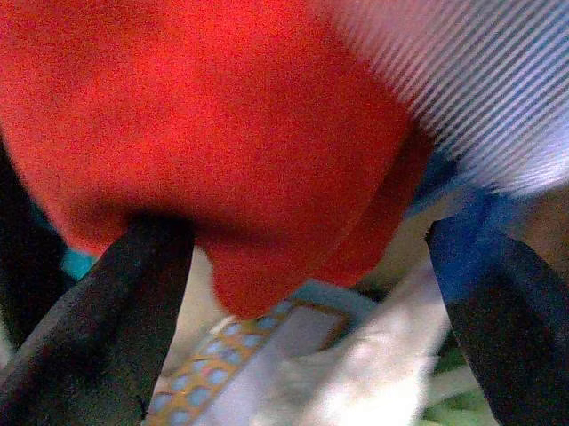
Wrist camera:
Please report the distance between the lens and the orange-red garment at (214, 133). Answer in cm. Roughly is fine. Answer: 7 cm
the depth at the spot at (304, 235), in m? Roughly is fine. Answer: 0.08 m
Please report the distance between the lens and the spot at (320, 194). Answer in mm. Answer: 77 mm
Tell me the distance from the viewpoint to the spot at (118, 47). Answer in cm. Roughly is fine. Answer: 7 cm
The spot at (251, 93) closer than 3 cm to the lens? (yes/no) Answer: no
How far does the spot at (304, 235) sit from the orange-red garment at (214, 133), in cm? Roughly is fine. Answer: 3 cm
